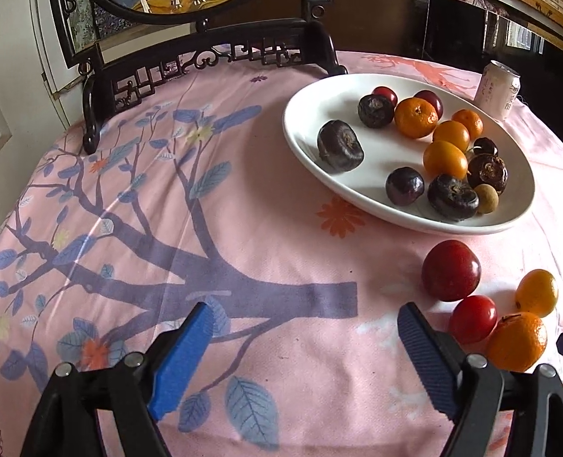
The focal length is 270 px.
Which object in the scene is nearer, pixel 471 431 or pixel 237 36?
pixel 471 431

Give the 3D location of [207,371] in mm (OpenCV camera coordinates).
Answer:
(-43, 80, 134)

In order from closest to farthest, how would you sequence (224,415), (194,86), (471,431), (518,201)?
(471,431) < (224,415) < (518,201) < (194,86)

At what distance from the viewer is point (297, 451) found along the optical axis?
105 millimetres

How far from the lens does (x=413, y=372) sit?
126 mm

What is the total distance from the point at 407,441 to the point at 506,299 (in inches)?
4.83

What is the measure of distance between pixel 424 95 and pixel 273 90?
0.193 m

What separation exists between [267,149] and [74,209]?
21.3cm

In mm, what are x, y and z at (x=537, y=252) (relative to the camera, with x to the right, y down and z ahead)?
(225, 21, 162)

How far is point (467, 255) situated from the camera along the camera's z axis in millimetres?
133

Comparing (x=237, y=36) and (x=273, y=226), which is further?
(x=237, y=36)

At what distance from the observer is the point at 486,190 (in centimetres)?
17.0

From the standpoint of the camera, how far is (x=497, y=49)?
1.420 m

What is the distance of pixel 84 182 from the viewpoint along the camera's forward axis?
0.254m

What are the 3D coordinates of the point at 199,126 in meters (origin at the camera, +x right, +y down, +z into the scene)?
(-0.094, -0.114, 0.282)

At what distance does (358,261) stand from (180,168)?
18.0 cm

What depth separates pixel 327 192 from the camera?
0.207m

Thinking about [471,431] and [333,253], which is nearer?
[471,431]

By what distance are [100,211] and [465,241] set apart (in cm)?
31.7

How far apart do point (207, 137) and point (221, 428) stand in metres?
0.254

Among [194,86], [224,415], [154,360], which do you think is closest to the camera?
[154,360]

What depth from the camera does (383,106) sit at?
24.9 centimetres

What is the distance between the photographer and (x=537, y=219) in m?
0.183
